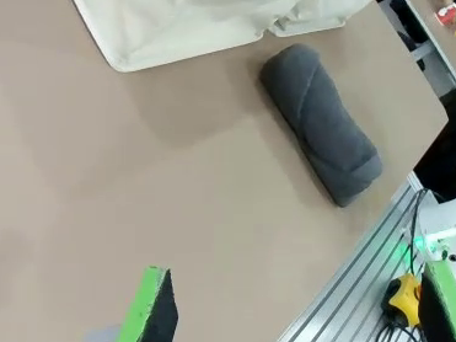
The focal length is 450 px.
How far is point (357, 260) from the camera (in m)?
0.832
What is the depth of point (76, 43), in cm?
40.8
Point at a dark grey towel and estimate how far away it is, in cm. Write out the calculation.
Position in the image: (343, 156)
Edges: (279, 53), (363, 189)
Size in pixels = √((363 − 279)² + (189 − 53)²) = 160 px
Real size ≈ 20.7 cm
Distance from the camera = focal length × real size / size in pixels = 450 × 20.7 / 160 = 58.2 cm
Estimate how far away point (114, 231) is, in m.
0.357
